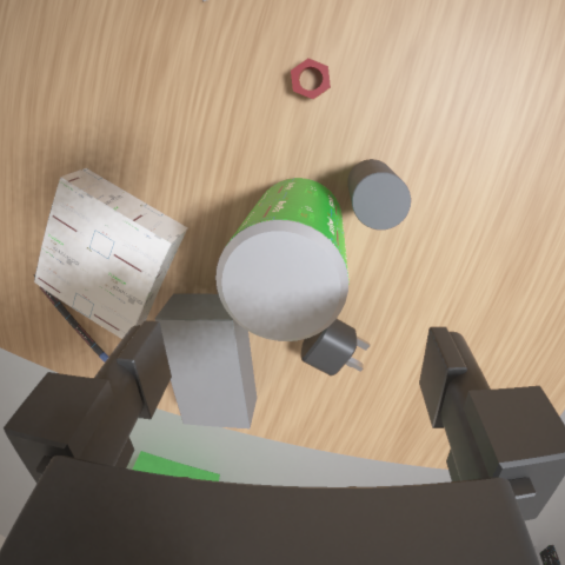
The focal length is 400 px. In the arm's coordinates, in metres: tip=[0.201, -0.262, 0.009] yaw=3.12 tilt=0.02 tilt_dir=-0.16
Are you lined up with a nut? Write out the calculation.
Nut: at (307, 66)
Where the gripper would land: (301, 291)
Error right in the picture ≈ -0.003 m
Error up in the picture ≈ 0.115 m
Picture right, in the arm's axes = (cos(yaw), sin(yaw)) = (cos(3.12), sin(3.12)) = (-1.000, 0.022)
Picture up, in the arm's axes = (-sin(yaw), cos(yaw)) = (-0.022, -1.000)
Move = error right * picture right + error up * picture up = -0.003 * (-1.000, 0.022) + 0.115 * (-0.022, -1.000) = (0.000, -0.115) m
Target = tip + move = (0.201, -0.262) + (0.000, -0.115) = (0.201, -0.377) m
Length of the move = sqrt(0.000^2 + (-0.115)^2) = 0.115 m
Lined up (within 0.02 m)? 0.115 >= 0.02, so no
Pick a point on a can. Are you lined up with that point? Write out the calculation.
Can: at (286, 264)
Where the gripper would land: (301, 291)
Error right in the picture ≈ -0.007 m
Error up in the picture ≈ 0.014 m
Picture right, in the arm's axes = (cos(yaw), sin(yaw)) = (cos(3.12), sin(3.12)) = (-1.000, 0.022)
Picture up, in the arm's axes = (-sin(yaw), cos(yaw)) = (-0.022, -1.000)
Move = error right * picture right + error up * picture up = -0.007 * (-1.000, 0.022) + 0.014 * (-0.022, -1.000) = (0.007, -0.014) m
Target = tip + move = (0.201, -0.262) + (0.007, -0.014) = (0.208, -0.276) m
Length of the move = sqrt(0.007^2 + (-0.014)^2) = 0.016 m
Lined up (within 0.02 m)? 0.016 < 0.02, so yes
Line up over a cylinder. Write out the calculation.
Cylinder: at (378, 194)
Where the gripper would land: (301, 291)
Error right in the picture ≈ 0.041 m
Error up in the picture ≈ 0.035 m
Picture right, in the arm's axes = (cos(yaw), sin(yaw)) = (cos(3.12), sin(3.12)) = (-1.000, 0.022)
Picture up, in the arm's axes = (-sin(yaw), cos(yaw)) = (-0.022, -1.000)
Move = error right * picture right + error up * picture up = 0.041 * (-1.000, 0.022) + 0.035 * (-0.022, -1.000) = (-0.042, -0.034) m
Target = tip + move = (0.201, -0.262) + (-0.042, -0.034) = (0.159, -0.296) m
Length of the move = sqrt((-0.042)^2 + (-0.034)^2) = 0.054 m
Lined up before the move (within 0.02 m)? 0.054 >= 0.02, so no
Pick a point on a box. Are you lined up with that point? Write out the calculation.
Box: at (208, 361)
Where the gripper would land: (301, 291)
Error right in the picture ≈ -0.082 m
Error up in the picture ≈ -0.104 m
Picture right, in the arm's axes = (cos(yaw), sin(yaw)) = (cos(3.12), sin(3.12)) = (-1.000, 0.022)
Picture up, in the arm's axes = (-sin(yaw), cos(yaw)) = (-0.022, -1.000)
Move = error right * picture right + error up * picture up = -0.082 * (-1.000, 0.022) + (-0.104) * (-0.022, -1.000) = (0.084, 0.102) m
Target = tip + move = (0.201, -0.262) + (0.084, 0.102) = (0.285, -0.160) m
Length of the move = sqrt(0.084^2 + 0.102^2) = 0.132 m
Lined up (within 0.02 m)? 0.132 >= 0.02, so no
